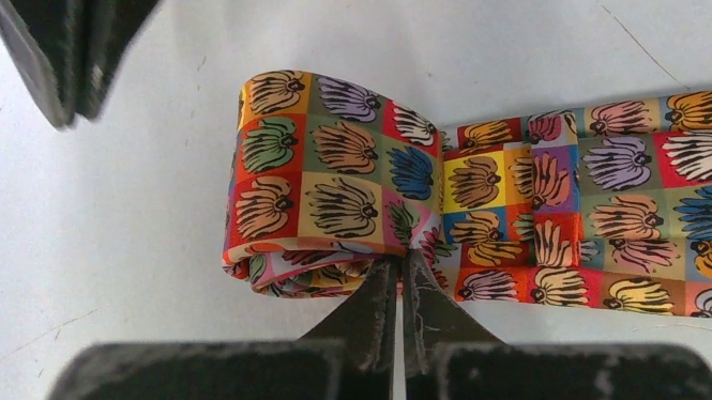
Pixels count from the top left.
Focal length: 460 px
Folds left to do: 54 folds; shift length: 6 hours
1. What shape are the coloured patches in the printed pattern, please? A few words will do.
Square or rectangular blocks
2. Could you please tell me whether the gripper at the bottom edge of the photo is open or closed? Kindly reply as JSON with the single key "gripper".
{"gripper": "closed"}
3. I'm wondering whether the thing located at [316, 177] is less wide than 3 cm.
No.
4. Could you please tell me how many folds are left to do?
There are 54 folds left to do.
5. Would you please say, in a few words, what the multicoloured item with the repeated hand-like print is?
A folded piece of patterned cloth
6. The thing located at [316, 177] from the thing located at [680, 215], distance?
Roughly 10.2 cm.
